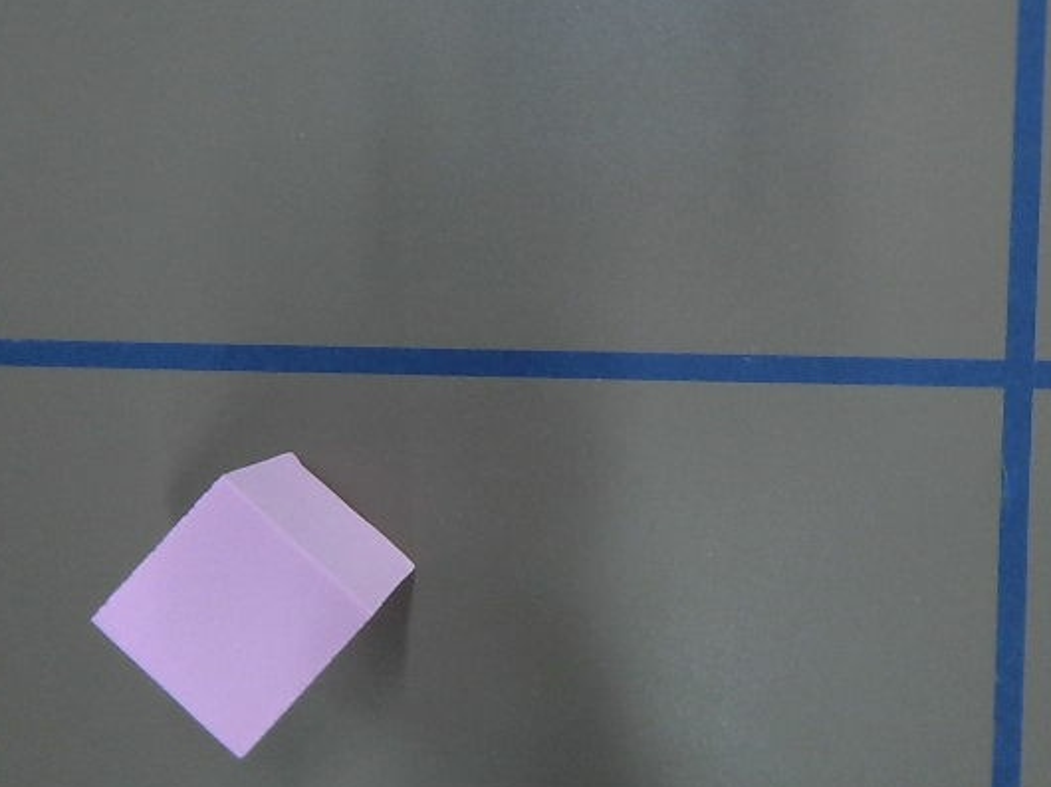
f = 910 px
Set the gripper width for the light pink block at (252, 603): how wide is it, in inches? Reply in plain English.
Measured across, the light pink block at (252, 603) comes to 2.4 inches.

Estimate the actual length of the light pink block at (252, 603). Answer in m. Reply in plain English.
Measured along its longest side, the light pink block at (252, 603) is about 0.085 metres.

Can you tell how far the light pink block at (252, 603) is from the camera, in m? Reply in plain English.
Along the camera's viewing axis, the light pink block at (252, 603) is 0.267 metres out.

